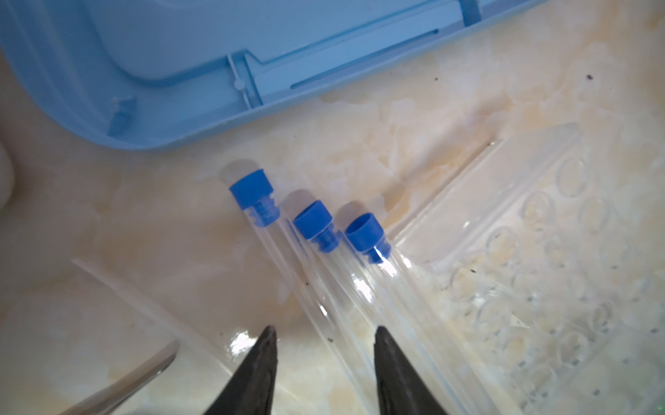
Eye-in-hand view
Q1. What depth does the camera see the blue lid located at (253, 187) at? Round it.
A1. 4 in

